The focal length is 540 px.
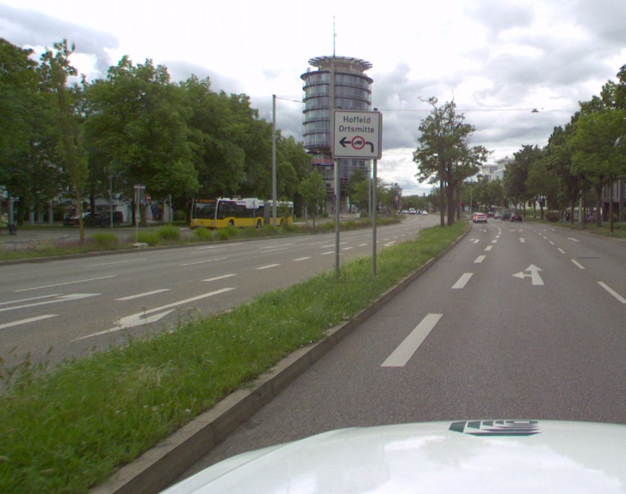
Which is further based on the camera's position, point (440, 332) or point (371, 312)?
point (371, 312)

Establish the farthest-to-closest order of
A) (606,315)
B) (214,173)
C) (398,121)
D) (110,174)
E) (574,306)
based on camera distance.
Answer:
(214,173) > (110,174) > (398,121) > (574,306) > (606,315)

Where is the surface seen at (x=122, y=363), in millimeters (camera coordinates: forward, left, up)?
(5201, 1426, -923)

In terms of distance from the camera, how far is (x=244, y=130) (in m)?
66.6

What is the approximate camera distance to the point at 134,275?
17205mm

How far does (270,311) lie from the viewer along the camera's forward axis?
766 cm

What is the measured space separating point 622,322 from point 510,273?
669 centimetres

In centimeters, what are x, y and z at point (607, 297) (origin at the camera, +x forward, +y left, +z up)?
(878, -519, -95)

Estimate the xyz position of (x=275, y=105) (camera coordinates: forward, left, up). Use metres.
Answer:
(45.58, 2.52, 11.14)

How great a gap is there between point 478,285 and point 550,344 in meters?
5.55

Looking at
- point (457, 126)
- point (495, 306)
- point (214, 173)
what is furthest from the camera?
point (214, 173)

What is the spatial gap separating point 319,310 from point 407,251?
10975 millimetres

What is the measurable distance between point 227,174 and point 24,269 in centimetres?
4109

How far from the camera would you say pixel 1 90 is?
34.8m

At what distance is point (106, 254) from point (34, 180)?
4480cm

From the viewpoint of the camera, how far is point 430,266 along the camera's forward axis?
53.1 feet

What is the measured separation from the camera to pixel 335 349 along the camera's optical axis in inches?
263

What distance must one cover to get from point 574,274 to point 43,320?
1042 centimetres

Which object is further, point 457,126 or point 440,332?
point 457,126

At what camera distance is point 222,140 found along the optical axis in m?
65.4

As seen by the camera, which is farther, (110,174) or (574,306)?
(110,174)

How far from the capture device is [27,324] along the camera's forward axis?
9.52m

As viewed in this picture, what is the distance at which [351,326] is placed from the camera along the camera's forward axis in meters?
7.74
